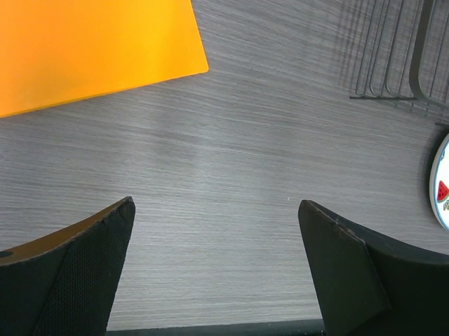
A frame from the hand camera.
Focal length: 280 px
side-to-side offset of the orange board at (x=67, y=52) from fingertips Left by 14.2 centimeters.
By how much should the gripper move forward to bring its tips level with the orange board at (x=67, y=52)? Around 16.7 centimeters.
